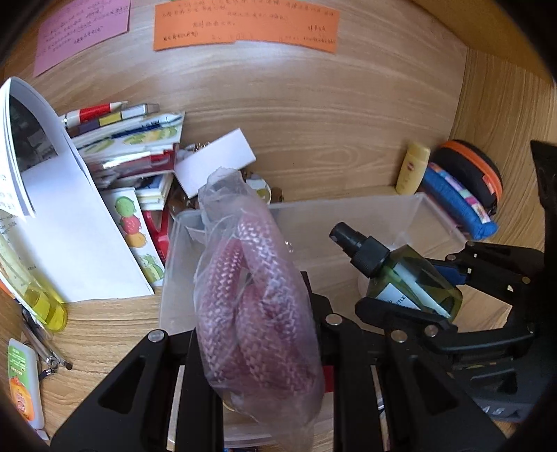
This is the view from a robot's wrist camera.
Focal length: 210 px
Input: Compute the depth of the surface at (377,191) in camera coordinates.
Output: About 341 mm
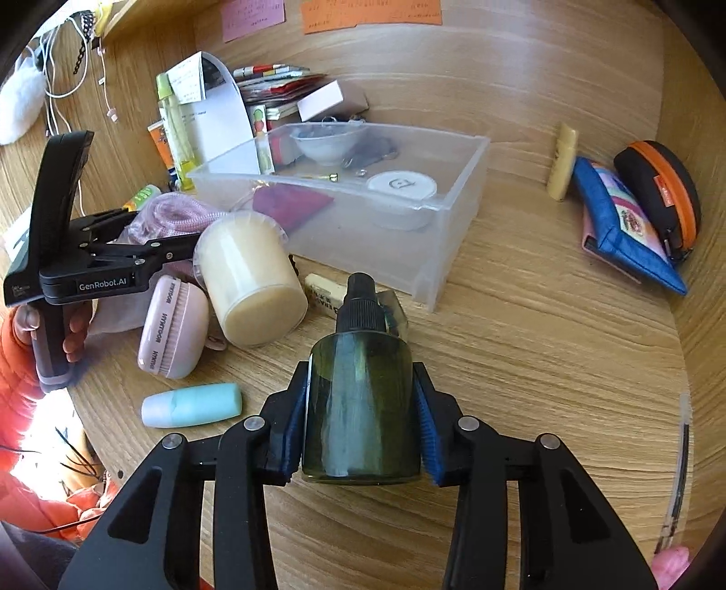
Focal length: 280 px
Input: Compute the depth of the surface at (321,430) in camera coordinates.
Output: About 81 mm
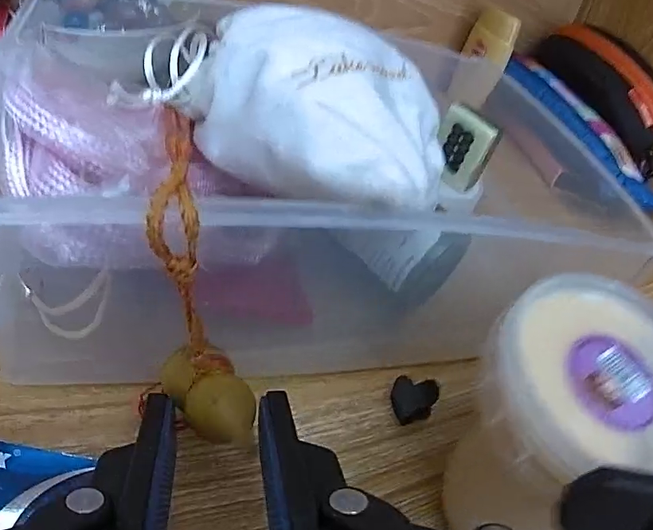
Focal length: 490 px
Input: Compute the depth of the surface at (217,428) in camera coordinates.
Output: About 107 mm
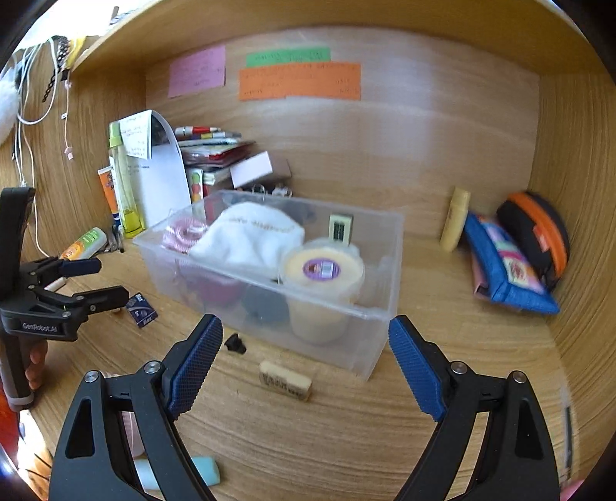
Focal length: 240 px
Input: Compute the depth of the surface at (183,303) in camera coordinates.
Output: About 228 mm
